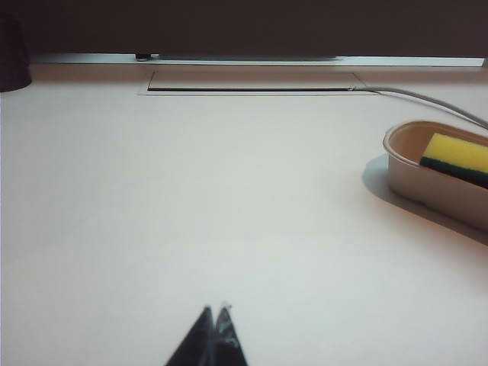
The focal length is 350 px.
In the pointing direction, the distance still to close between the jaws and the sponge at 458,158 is 0.21 m.
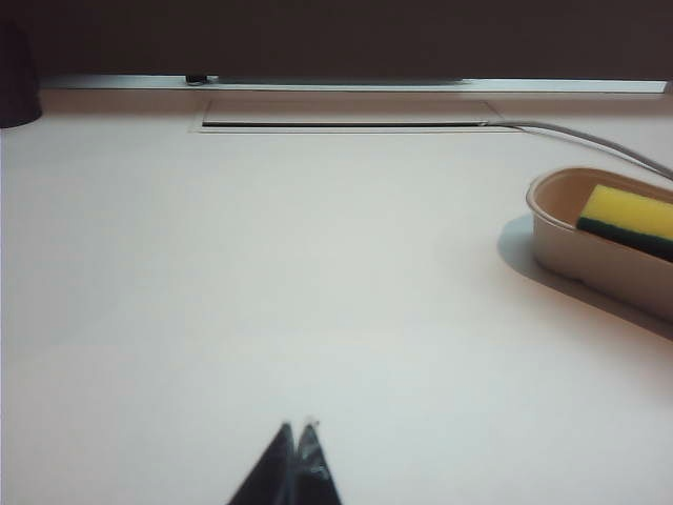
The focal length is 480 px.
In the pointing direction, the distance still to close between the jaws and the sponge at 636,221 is 0.21 m.
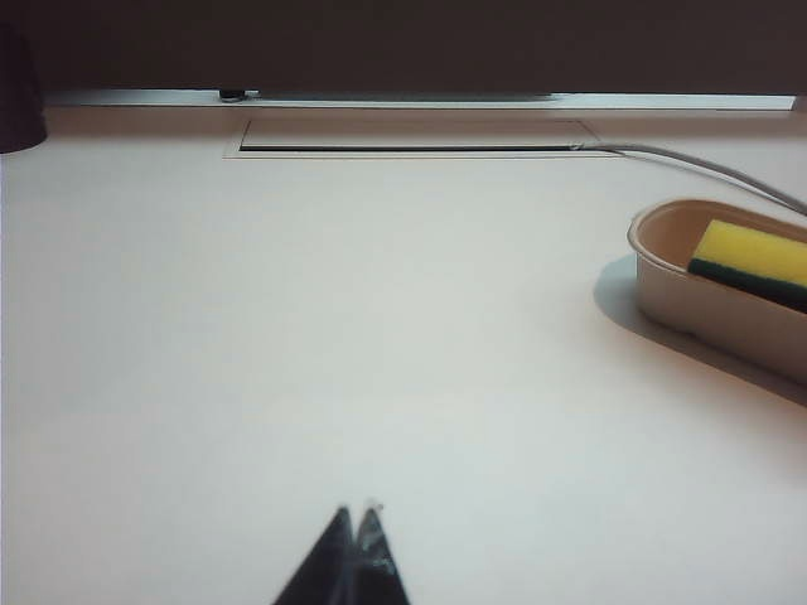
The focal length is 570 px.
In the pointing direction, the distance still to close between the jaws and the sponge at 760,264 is 0.21 m.
